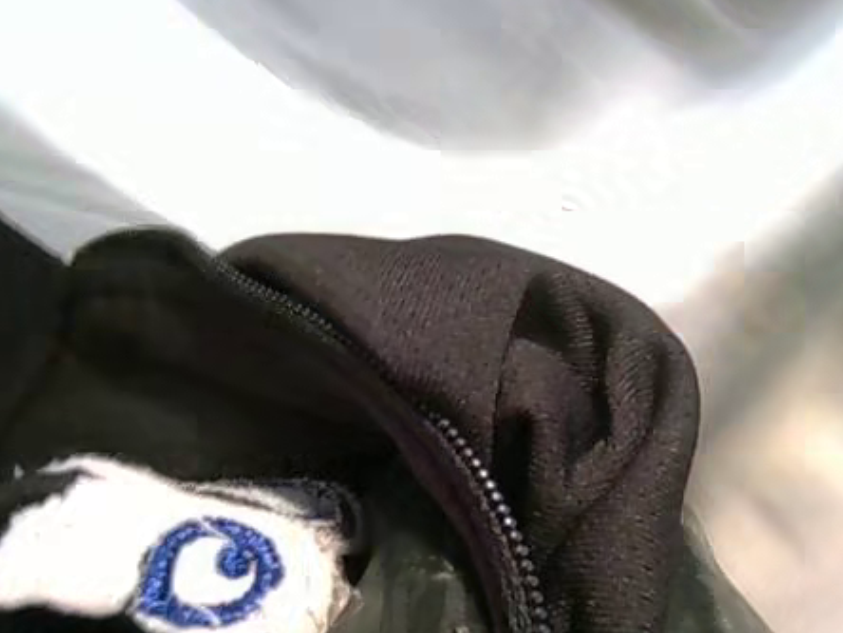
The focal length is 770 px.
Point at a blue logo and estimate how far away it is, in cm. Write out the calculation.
Pixel: (247, 552)
Opposite edges: (142, 569), (281, 576)
Span in pixels = sqrt((281 - 142)^2 + (576 - 569)^2) = 139 px
Physical span ≈ 1.3 cm
Depth = focal length * physical span / span in pixels = 770 * 1.3 / 139 = 7.2 cm
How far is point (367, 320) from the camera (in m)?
0.075
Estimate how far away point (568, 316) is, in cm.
8.1
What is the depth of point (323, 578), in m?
0.079
